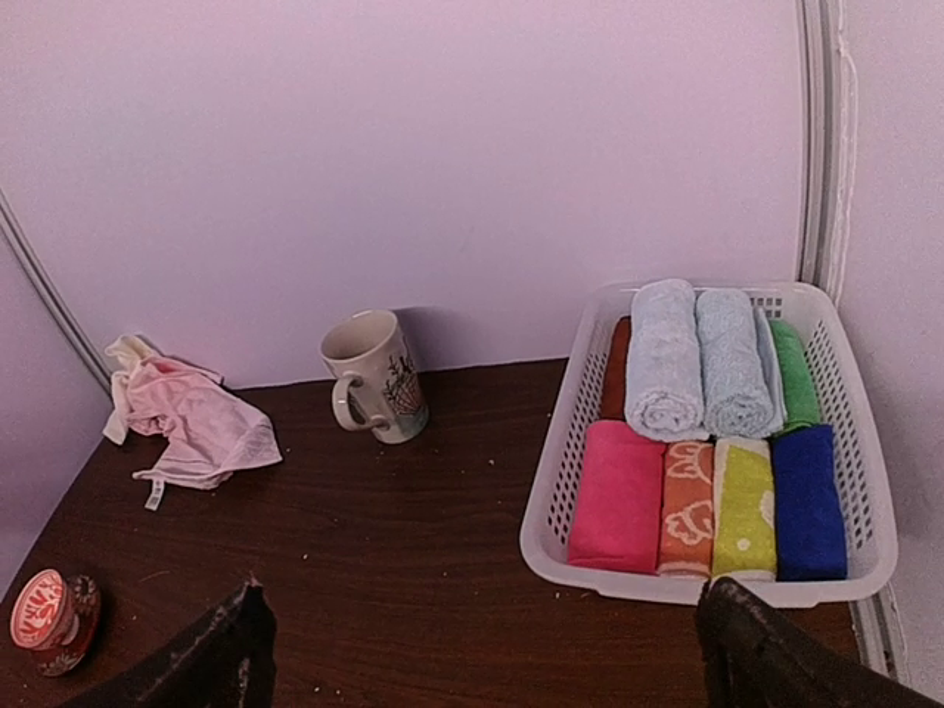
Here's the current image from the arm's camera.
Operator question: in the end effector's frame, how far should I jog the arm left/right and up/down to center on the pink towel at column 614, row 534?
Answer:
3.8 inches right; 6.8 inches down
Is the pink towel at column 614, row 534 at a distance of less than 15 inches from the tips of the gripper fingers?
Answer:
yes
